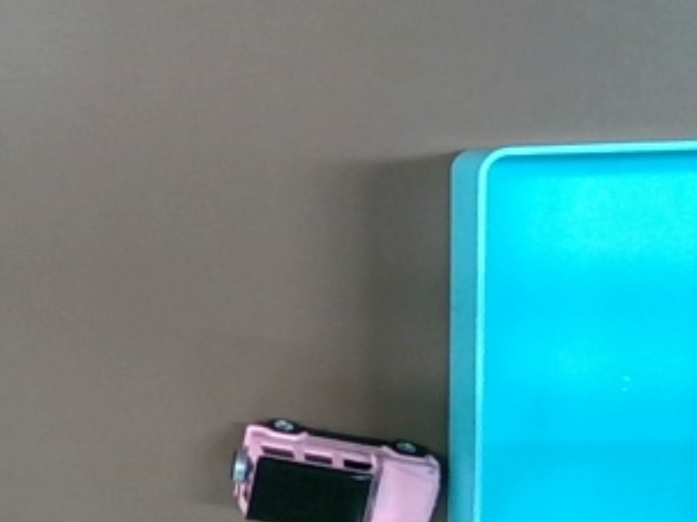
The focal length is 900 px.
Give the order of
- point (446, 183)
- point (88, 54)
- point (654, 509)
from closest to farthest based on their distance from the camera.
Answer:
point (88, 54) → point (446, 183) → point (654, 509)

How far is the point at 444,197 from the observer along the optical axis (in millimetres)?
558

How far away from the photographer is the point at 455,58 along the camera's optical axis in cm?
54.1

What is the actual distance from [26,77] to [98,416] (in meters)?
0.22

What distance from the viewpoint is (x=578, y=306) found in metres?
0.58

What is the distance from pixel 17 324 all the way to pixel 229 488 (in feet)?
0.57

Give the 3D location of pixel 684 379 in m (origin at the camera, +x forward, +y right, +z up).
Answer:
(0.599, 0.208, -0.074)

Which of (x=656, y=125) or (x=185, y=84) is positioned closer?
(x=185, y=84)

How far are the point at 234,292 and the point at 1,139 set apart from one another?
0.557 feet

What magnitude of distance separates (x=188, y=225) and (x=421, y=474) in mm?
208

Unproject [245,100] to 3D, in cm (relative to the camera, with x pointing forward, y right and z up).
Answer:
(53.0, -6.2, 9.6)

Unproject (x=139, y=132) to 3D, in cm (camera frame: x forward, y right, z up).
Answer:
(52.5, -12.6, 7.7)

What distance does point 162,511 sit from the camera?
57.5cm

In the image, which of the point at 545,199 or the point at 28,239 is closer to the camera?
the point at 28,239

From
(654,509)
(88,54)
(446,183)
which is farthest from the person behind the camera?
(654,509)

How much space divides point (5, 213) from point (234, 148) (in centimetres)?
14.6

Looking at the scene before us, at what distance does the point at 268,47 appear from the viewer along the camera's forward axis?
1.723 ft

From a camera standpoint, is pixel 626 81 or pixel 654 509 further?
pixel 654 509

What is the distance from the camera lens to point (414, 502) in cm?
56.0

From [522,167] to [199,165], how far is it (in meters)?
0.20

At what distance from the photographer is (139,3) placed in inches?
20.07

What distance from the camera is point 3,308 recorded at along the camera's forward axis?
1.753 feet

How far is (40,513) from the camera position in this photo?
1.850 ft
